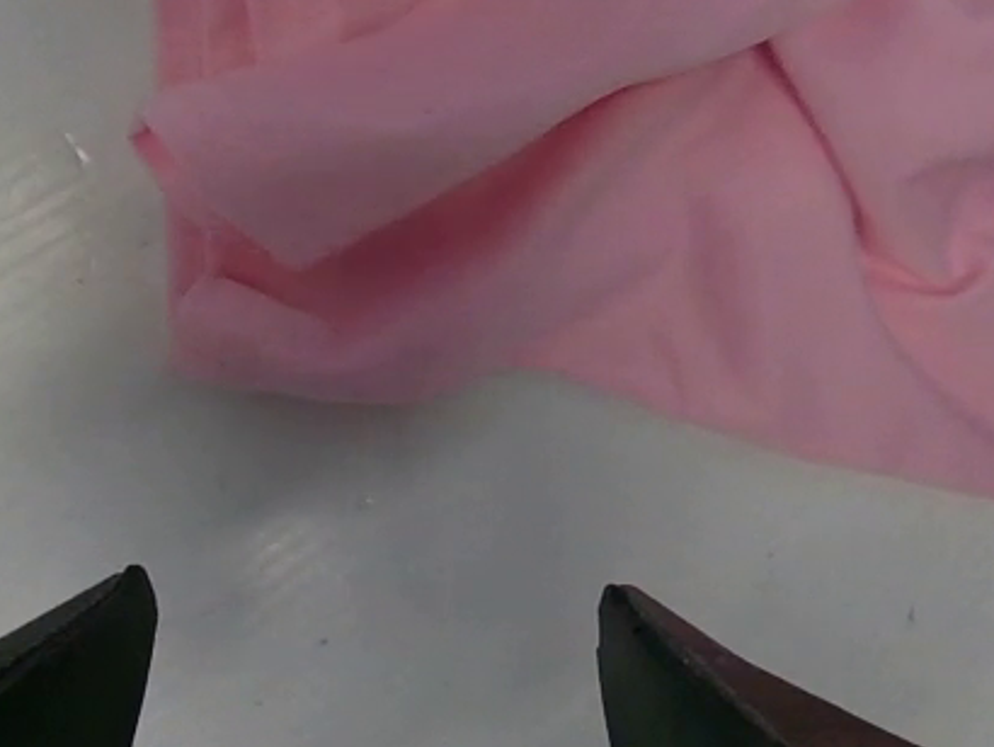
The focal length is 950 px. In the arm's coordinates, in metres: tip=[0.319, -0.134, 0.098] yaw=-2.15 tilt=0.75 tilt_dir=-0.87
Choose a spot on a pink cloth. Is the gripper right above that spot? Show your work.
Pink cloth: at (820, 178)
Where the gripper would land: (300, 503)
Error right in the image ≈ 0.126 m
Error up in the image ≈ 0.079 m
Image right, in the arm's axes = (cos(yaw), sin(yaw)) = (cos(-2.15), sin(-2.15)) = (-0.547, -0.837)
Image up, in the arm's axes = (-sin(yaw), cos(yaw)) = (0.837, -0.547)
Move = error right × image right + error up × image up = 0.126 × (-0.547, -0.837) + 0.079 × (0.837, -0.547) = (-0.003, -0.149) m
Goal = tip + move = (0.319, -0.134) + (-0.003, -0.149) = (0.316, -0.283) m
Length of the move = √((-0.003)² + (-0.149)²) = 0.149 m
Lined up (within 0.02 m)? 0.149 ≥ 0.02, so no
